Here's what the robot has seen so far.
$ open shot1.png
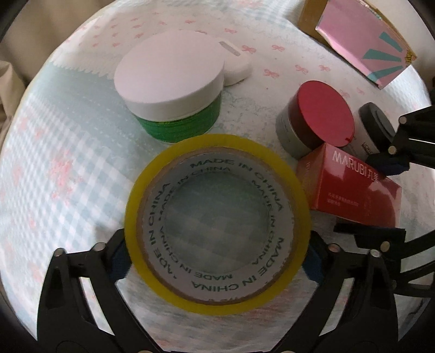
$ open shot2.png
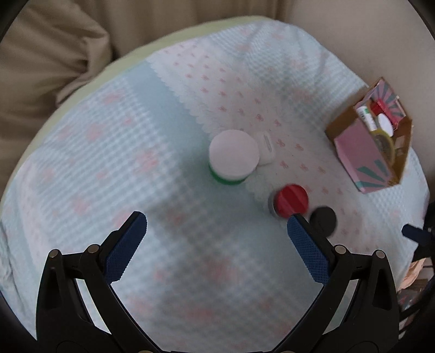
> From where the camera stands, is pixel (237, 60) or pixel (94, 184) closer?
pixel (94, 184)
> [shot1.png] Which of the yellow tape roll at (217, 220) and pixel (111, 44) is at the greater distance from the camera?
pixel (111, 44)
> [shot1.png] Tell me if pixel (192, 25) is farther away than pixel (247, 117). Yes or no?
yes
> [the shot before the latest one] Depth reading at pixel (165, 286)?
0.068 meters
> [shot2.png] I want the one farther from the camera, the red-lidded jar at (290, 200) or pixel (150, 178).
pixel (150, 178)
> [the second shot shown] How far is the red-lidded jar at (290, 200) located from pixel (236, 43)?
0.426 meters
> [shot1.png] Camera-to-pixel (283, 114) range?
0.109 meters
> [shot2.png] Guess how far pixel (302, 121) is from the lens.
0.296 meters
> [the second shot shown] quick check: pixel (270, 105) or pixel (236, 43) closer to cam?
pixel (270, 105)
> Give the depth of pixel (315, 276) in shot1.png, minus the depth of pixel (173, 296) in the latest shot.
-0.130 meters
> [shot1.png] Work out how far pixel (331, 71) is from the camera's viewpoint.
0.140 meters
